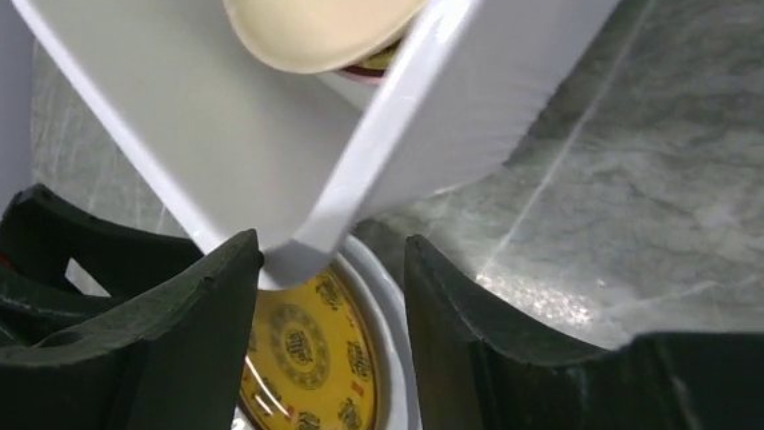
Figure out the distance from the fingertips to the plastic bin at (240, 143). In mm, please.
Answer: 96mm.
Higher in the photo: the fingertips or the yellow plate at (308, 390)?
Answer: The fingertips.
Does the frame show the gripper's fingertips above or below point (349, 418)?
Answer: Above.
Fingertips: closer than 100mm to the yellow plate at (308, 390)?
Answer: No.
